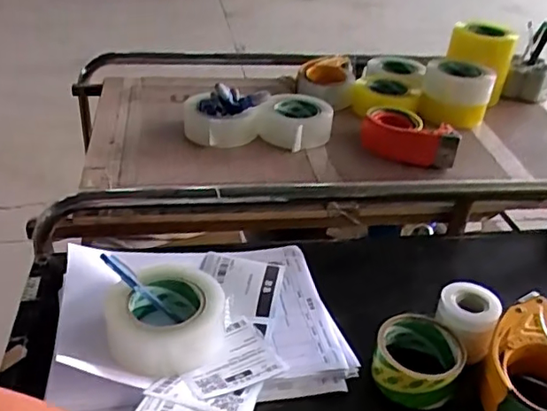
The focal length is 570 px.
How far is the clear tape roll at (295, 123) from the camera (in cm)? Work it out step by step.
Edges: (257, 122), (333, 122)
Actual size ≈ 13.1 cm
Apparent size = 333 - 257 = 76 px
Distance = focal length × actual size / apparent size = 570 × 13.1 / 76 = 98.2 cm
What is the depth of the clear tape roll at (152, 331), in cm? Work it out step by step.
Edges: (104, 321), (224, 321)
Actual size ≈ 12.8 cm
Apparent size = 224 - 104 = 120 px
Distance = focal length × actual size / apparent size = 570 × 12.8 / 120 = 60.8 cm
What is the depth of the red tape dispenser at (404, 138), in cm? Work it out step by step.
Edges: (360, 125), (457, 151)
Actual size ≈ 16.9 cm
Apparent size = √((457 - 360)² + (151 - 125)²) = 100 px
Distance = focal length × actual size / apparent size = 570 × 16.9 / 100 = 96.3 cm
